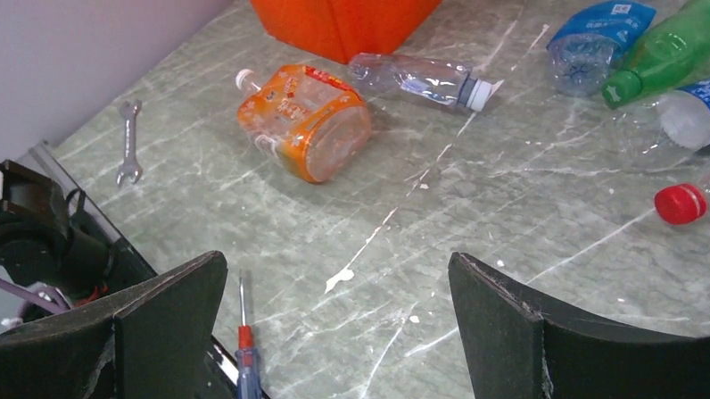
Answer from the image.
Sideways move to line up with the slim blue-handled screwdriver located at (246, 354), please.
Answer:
Left 9.0cm.
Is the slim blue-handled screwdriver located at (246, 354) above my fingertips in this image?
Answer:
No.
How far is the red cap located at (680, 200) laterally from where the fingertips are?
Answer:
Right 26.9cm.
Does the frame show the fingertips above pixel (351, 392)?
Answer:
Yes.
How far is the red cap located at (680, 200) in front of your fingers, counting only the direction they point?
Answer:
12.5cm.
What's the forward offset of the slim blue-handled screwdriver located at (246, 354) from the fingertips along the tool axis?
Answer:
4.4cm.
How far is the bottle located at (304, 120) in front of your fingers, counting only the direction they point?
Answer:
26.0cm.
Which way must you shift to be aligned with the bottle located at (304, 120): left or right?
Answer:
Left.
